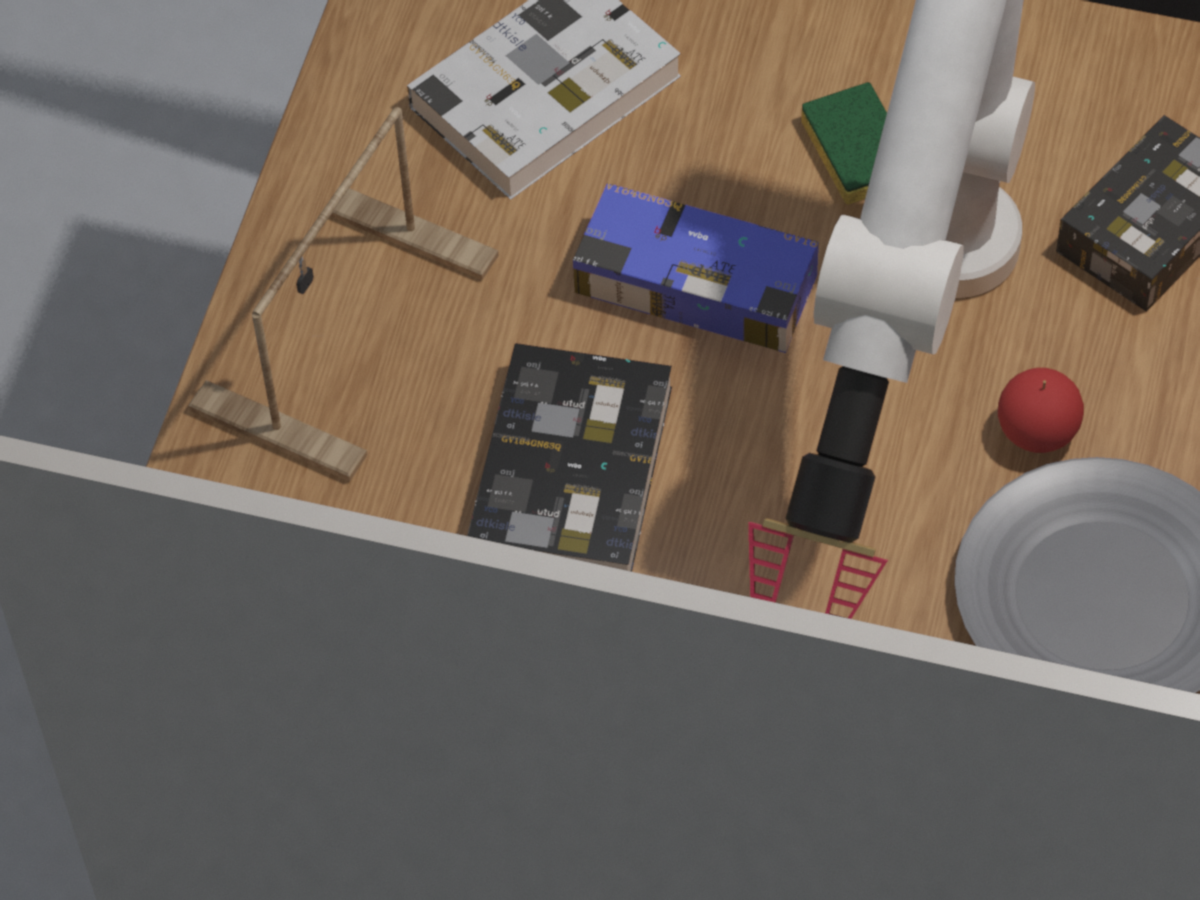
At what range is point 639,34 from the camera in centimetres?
334.9

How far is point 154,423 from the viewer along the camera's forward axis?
13.286 ft

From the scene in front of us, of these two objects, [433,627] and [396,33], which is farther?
[396,33]

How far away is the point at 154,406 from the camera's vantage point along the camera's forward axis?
4062mm

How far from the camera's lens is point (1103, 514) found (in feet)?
10.156

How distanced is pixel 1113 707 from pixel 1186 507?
0.560 meters

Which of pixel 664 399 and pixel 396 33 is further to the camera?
pixel 396 33

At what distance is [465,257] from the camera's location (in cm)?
324.7

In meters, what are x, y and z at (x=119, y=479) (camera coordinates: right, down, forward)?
(-0.347, 0.021, 2.669)

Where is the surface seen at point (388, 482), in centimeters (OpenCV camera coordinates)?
(-18.0, 2.8, 313.8)

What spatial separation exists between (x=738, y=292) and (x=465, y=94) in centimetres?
33.6

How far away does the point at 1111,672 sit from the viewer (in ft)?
9.893

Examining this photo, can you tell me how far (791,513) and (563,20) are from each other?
683 millimetres

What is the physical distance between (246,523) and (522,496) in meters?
0.466

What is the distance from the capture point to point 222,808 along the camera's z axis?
3086 millimetres

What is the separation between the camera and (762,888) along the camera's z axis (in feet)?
9.655

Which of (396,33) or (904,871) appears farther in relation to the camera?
(396,33)
